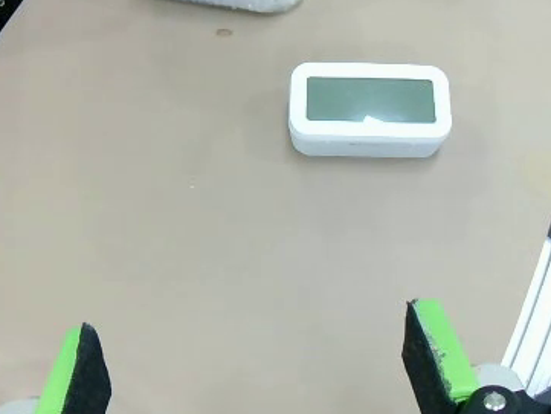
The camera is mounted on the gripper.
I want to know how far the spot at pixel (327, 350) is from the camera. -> 445 millimeters
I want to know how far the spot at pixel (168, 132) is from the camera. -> 500 millimeters
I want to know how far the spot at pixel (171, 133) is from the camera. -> 499 millimeters
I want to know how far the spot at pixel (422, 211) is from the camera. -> 472 millimeters
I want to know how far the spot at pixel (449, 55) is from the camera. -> 511 millimeters
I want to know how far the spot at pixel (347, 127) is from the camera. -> 446 millimeters
